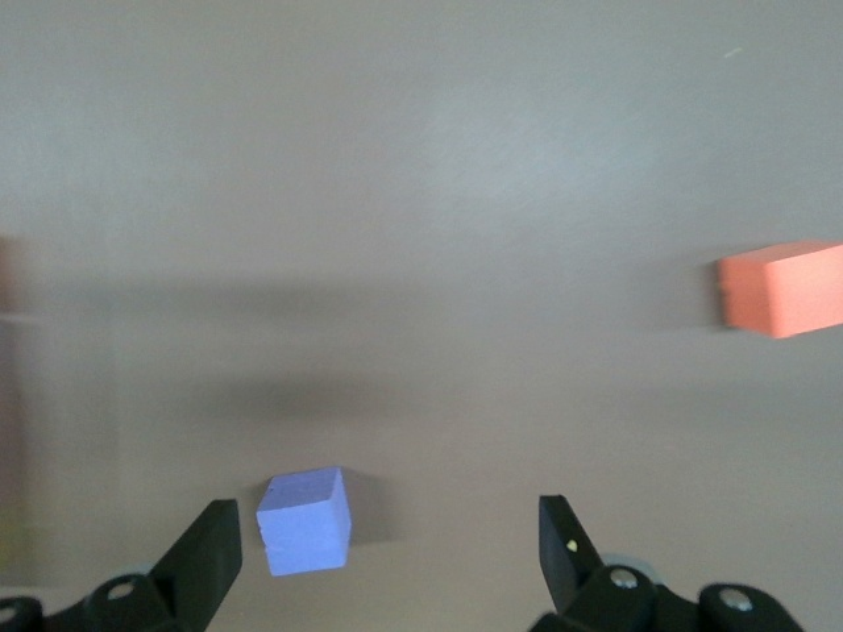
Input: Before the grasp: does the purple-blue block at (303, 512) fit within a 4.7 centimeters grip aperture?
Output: nope
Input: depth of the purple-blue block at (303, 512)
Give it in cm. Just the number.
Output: 39.4
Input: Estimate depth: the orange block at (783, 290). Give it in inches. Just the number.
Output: 14.4
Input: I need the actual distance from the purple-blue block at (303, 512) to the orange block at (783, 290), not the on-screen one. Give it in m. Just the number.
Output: 0.394
